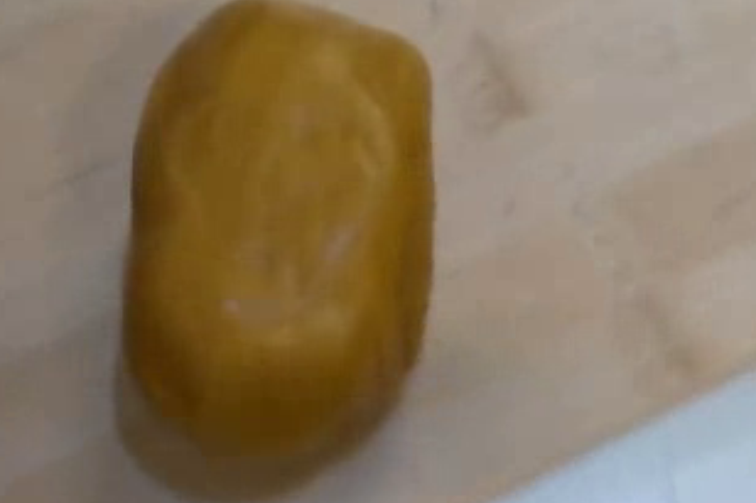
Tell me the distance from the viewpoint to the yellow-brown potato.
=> 270 millimetres, roughly.
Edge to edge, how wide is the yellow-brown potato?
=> Just about 56 millimetres.
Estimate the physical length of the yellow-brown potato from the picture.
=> Roughly 88 millimetres at its longest.
